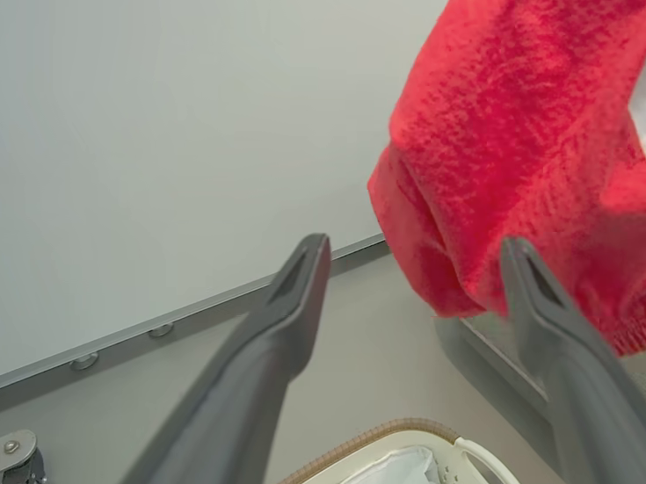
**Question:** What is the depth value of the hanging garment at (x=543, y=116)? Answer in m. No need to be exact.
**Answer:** about 0.14 metres

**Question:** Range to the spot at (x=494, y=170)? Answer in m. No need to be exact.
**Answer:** about 0.15 metres

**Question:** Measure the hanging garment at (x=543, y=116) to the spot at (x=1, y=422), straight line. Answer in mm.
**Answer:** about 795 millimetres

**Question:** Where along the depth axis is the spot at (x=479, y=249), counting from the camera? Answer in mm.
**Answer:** about 156 millimetres

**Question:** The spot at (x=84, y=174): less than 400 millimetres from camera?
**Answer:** no

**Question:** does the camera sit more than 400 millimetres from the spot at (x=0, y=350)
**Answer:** yes

